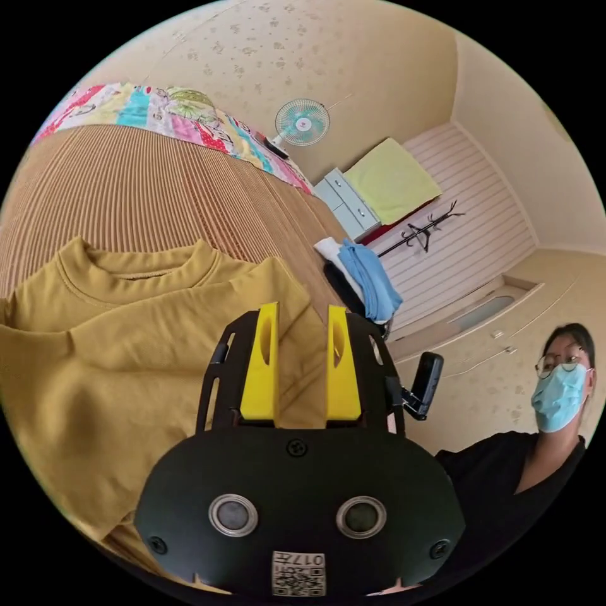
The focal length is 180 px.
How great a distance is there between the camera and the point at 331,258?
26.56 inches

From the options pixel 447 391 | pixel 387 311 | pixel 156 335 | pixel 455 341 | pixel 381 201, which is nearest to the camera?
pixel 156 335

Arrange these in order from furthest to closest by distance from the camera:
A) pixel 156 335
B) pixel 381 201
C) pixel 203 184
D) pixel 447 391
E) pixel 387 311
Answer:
pixel 381 201 > pixel 447 391 > pixel 387 311 > pixel 203 184 > pixel 156 335

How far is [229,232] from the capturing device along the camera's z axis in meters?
0.372

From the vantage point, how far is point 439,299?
7.968ft

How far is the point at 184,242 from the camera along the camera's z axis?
26.7cm

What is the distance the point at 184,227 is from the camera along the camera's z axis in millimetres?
278

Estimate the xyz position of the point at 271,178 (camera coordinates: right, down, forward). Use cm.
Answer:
(-18.1, -66.3, 75.1)

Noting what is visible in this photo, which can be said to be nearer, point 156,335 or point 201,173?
point 156,335

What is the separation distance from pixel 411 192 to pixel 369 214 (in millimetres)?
718

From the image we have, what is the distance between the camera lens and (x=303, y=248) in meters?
0.631

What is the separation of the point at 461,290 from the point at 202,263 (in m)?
3.292

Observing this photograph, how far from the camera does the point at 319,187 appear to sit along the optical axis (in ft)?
7.568

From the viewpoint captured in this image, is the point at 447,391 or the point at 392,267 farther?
the point at 392,267

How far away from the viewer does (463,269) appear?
82.02 inches

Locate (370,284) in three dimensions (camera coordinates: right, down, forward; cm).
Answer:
(24.5, -9.6, 65.3)

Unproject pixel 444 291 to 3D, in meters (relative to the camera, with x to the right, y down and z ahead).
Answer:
(2.223, -0.289, 2.350)

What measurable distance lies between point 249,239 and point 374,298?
483 millimetres

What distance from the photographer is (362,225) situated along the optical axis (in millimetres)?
2232

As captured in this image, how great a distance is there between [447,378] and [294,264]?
1.643 m

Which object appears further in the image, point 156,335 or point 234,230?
point 234,230

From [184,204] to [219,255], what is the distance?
0.178 m

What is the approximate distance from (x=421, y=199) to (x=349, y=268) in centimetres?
231.6
